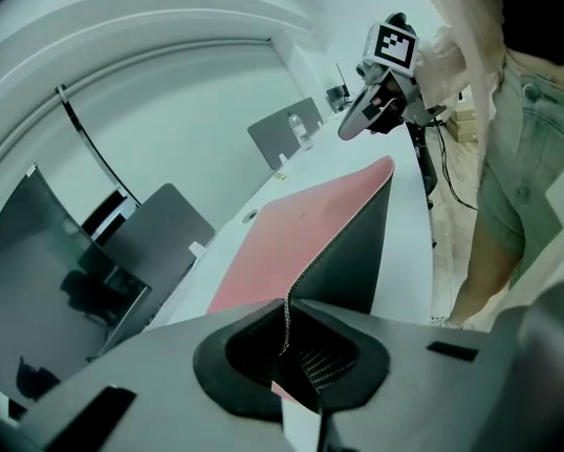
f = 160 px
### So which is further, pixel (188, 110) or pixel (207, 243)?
Pixel (188, 110).

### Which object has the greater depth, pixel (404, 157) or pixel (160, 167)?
Pixel (160, 167).

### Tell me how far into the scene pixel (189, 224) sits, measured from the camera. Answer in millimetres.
~474 mm.

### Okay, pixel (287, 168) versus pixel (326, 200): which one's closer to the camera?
Pixel (326, 200).

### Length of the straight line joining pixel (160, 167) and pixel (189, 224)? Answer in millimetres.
~407 mm.

